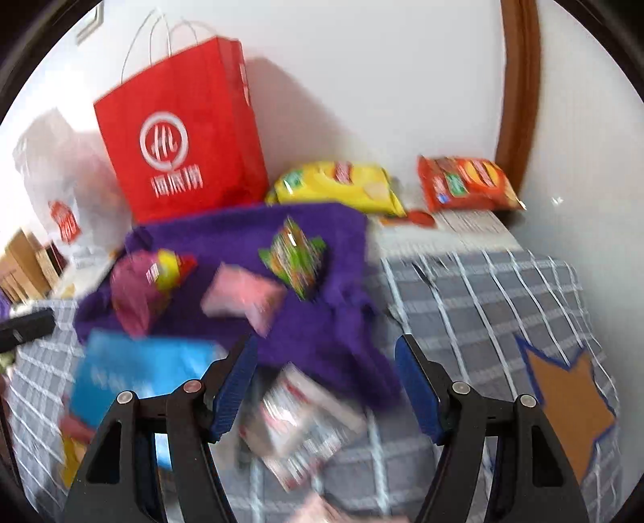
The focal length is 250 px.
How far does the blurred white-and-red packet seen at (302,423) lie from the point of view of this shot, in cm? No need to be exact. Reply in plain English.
The distance between the lens and the blurred white-and-red packet seen at (302,423) is 14 cm.

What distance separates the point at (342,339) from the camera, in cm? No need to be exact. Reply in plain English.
The camera sees the point at (342,339) at a depth of 16 cm.

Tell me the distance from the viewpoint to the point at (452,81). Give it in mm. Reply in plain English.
The range from the camera to the point at (452,81) is 288 mm.

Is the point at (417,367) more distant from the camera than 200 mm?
Nope.

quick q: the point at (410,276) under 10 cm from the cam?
Nope.

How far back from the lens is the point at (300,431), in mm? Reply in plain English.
The point at (300,431) appears at a camera distance of 133 mm.

